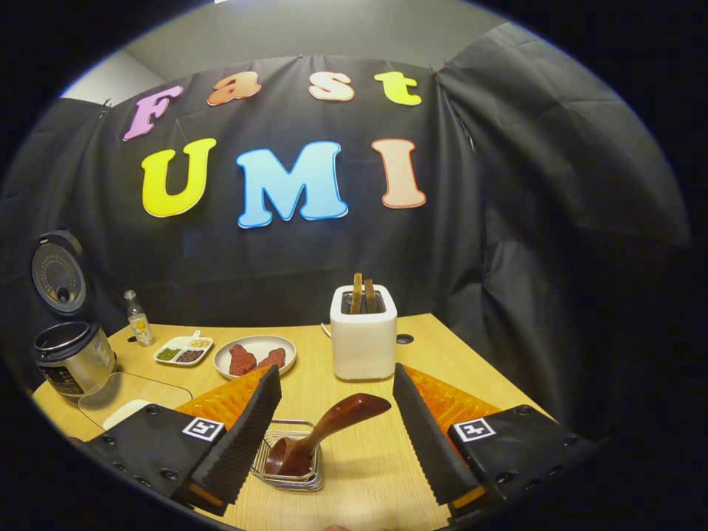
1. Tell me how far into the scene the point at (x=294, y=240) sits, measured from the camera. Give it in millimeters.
~739 mm
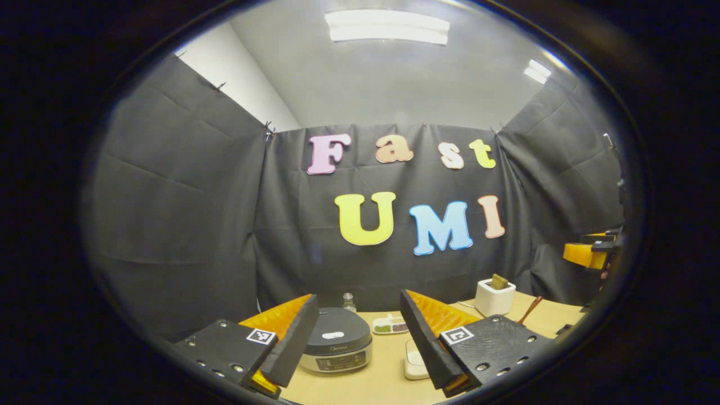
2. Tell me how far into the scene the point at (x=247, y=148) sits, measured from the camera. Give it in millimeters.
~1008 mm
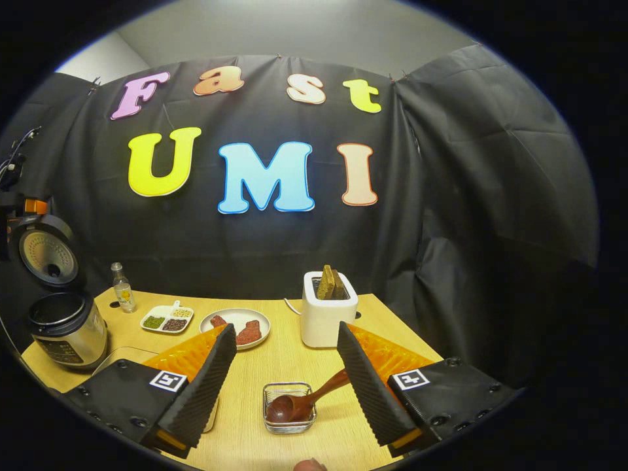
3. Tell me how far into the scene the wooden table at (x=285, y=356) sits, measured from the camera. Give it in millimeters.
~418 mm
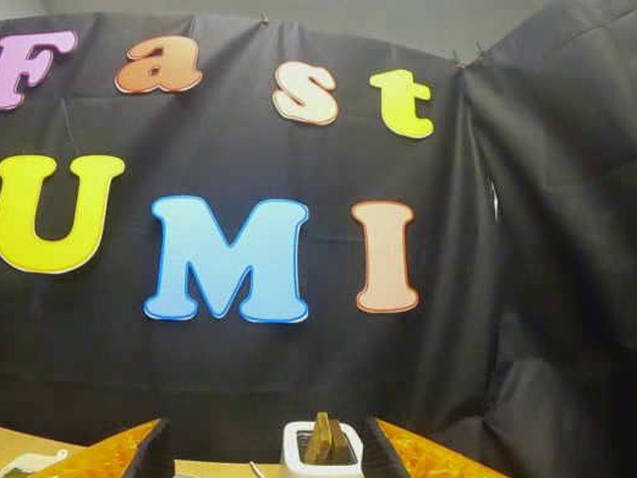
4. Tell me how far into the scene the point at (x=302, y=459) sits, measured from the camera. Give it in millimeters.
~479 mm
